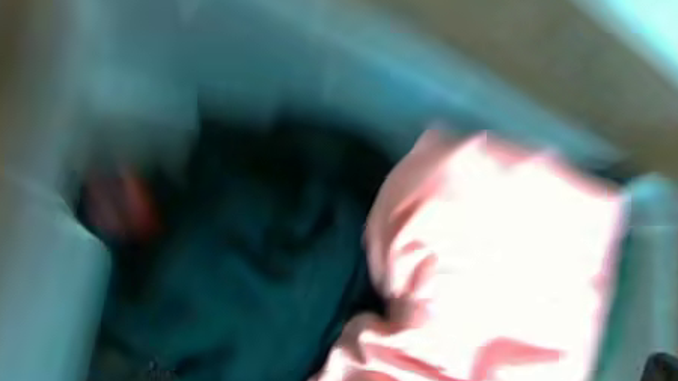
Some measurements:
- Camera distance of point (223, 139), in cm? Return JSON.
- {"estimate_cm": 31.0}
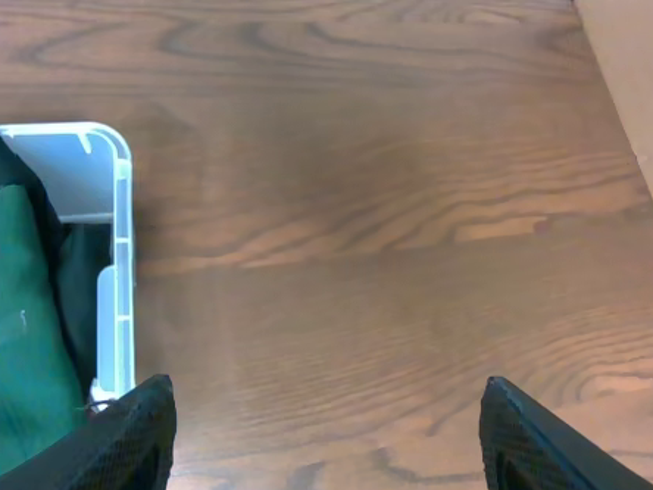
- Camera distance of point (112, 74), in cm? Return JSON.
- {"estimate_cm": 48.8}
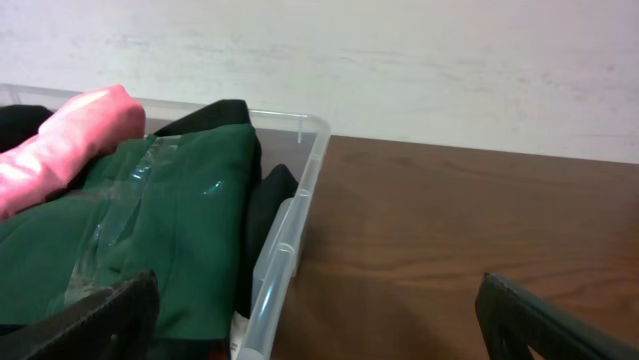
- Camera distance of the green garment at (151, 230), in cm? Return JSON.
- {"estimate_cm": 17.4}
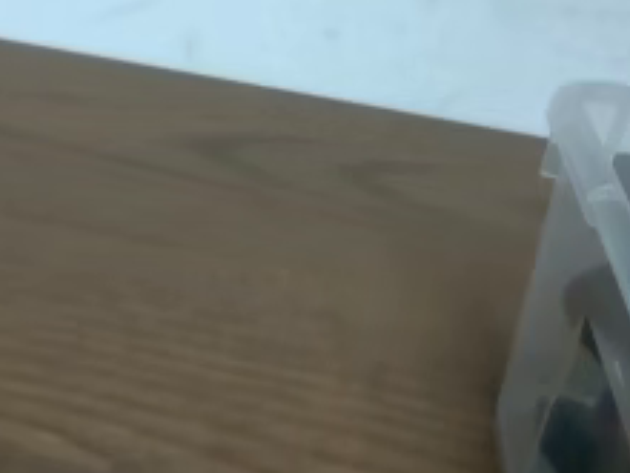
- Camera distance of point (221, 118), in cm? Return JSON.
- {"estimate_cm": 55.9}
